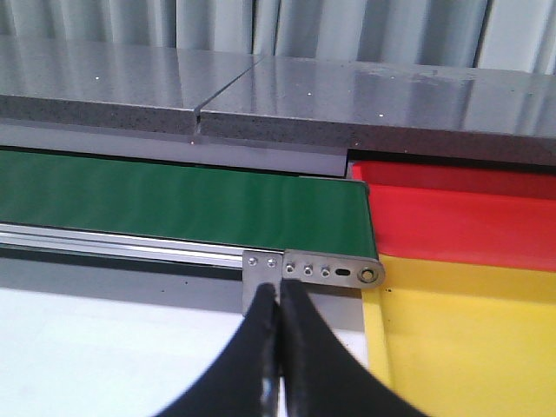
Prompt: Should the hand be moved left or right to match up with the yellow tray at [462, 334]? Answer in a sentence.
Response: Relative to the end effector, the yellow tray at [462, 334] falls on the right.

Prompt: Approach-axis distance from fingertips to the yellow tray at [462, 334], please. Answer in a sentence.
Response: To be level with the yellow tray at [462, 334], the gripper must still advance 20.0 cm.

